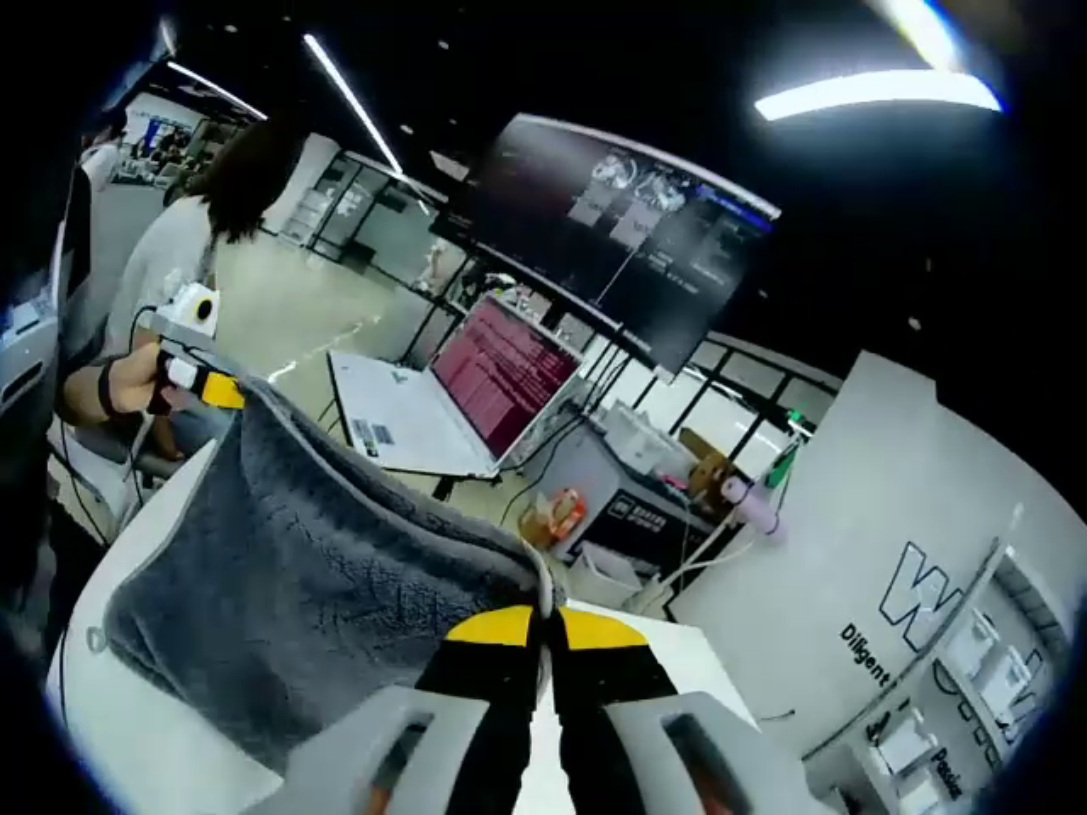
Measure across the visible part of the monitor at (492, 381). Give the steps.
Actual size ≈ 21.1 cm
Edges: (466, 415), (536, 325)
Size in pixels = √((536 − 466)² + (415 − 325)²) = 114 px
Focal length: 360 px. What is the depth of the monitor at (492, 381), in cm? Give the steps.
Distance from the camera = focal length × actual size ÷ size in pixels = 360 × 21.1 ÷ 114 = 66.6 cm
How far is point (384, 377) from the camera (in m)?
0.641
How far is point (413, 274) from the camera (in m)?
4.733
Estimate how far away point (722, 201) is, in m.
0.416
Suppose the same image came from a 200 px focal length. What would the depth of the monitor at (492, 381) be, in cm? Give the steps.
Distance from the camera = focal length × actual size ÷ size in pixels = 200 × 21.1 ÷ 114 = 37.0 cm
